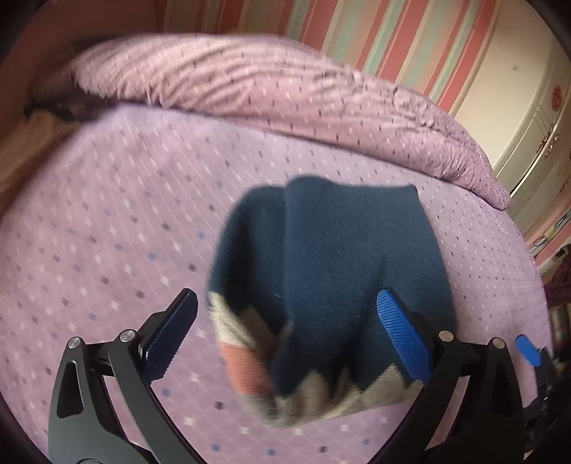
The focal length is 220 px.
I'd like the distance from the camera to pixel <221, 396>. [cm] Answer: 15.7 centimetres or so.
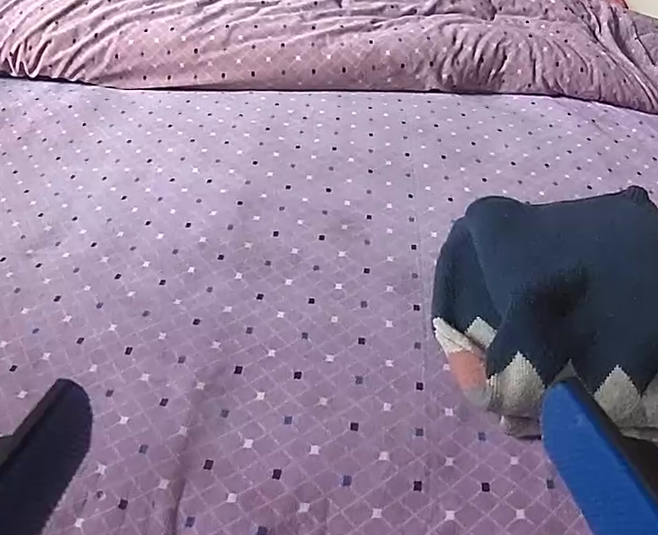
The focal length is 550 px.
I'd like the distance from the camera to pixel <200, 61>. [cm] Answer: 90.3 centimetres or so.
